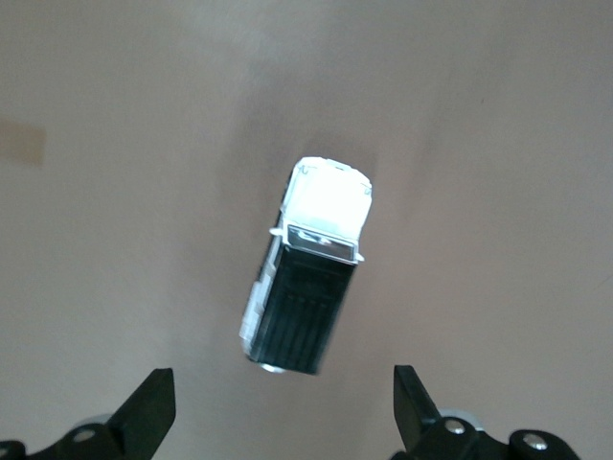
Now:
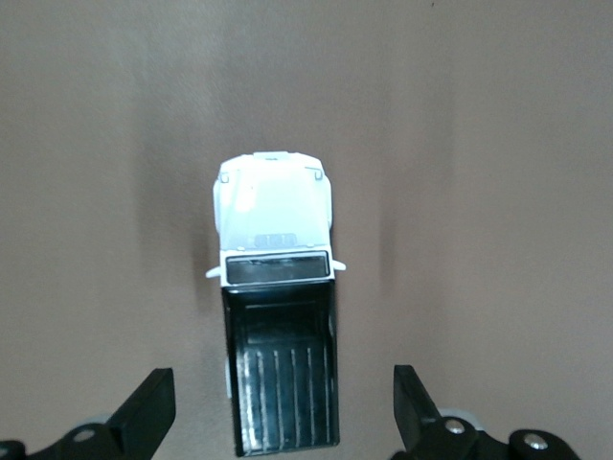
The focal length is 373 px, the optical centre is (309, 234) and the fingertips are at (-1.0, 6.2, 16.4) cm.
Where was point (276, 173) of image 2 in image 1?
[340, 179]
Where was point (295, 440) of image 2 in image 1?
[290, 361]
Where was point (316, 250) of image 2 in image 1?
[347, 241]
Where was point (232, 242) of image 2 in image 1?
[295, 216]
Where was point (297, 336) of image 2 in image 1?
[318, 293]
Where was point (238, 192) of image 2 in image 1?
[310, 183]
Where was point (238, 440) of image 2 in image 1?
[252, 346]
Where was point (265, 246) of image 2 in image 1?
[316, 226]
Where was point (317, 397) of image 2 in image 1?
[316, 337]
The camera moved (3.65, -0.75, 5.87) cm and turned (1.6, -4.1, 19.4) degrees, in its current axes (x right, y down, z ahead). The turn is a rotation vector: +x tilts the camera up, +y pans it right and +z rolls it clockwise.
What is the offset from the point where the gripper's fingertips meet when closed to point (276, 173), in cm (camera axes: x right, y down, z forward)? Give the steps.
In image 1: (340, 179)
Lens distortion: small
Corrected for the turn = (340, 179) rotated by (-1.6, 4.1, -19.4) degrees = (348, 177)
Parallax in x = 348 - 276 = 72 px
Pixels from centre = 348 - 309 = 39 px
Depth = (focal length × move right - pixels from centre × move ahead) / parallax = (373 × 3.65 - 39 × 5.87) / 72 = (1361.45 - 228.93) / 72 = 1132.52 / 72 = 15.7 cm
Right of the camera = (x - centre x) × depth / focal length = (276 - 309) × 15.7 / 373 = -1.4 cm
Down from the camera = (y - centre y) × depth / focal length = (173 - 234) × 15.7 / 373 = -2.6 cm
Offset = (right, down, depth) - fingertips = (-1.4, -2.6, 15.7) - (-1.0, 6.2, 16.4) = (-0.4, -8.8, -0.7) cm
Would the fingertips close on that exact spot? no
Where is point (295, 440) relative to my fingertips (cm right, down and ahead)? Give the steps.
In image 1: (290, 361)
Lens distortion: small
Corrected for the turn = (290, 361) rotated by (-1.6, 4.1, -19.4) degrees = (362, 368)
Parallax in y = 368 - 440 = -72 px
Pixels from centre = 368 - 234 = 134 px
Depth = (focal length × move down - pixels from centre × move ahead) / parallax = (373 × (-0.75) - 134 × 5.87) / (-72) = (-279.75 - 786.58) / (-72) = -1066.33 / (-72) = 14.8 cm
Right of the camera = (x - centre x) × depth / focal length = (295 - 309) × 14.8 / 373 = -0.6 cm
Down from the camera = (y - centre y) × depth / focal length = (440 - 234) × 14.8 / 373 = 8.2 cm
Offset = (right, down, depth) - fingertips = (-0.6, 8.2, 14.8) - (-1.0, 6.2, 16.4) = (0.4, 2.0, -1.6) cm
Would the fingertips close on that exact spot? no
